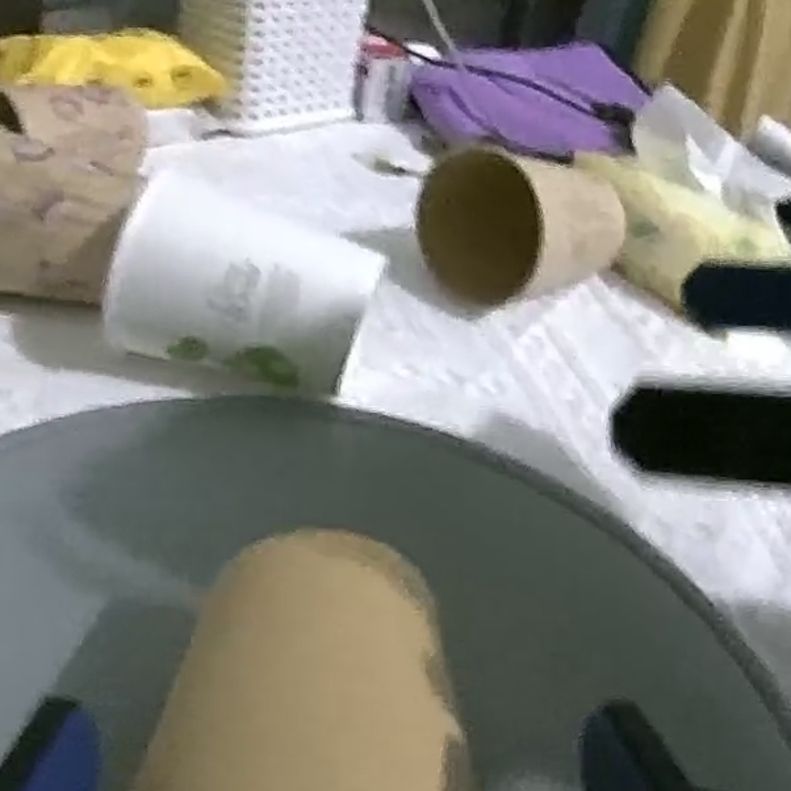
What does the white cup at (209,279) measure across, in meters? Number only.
0.055
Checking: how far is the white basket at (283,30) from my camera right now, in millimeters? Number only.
431
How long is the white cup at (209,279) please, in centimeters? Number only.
8.2
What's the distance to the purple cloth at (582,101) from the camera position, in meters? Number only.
0.513
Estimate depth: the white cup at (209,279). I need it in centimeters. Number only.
24.9
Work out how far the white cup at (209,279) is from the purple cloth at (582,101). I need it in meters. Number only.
0.412
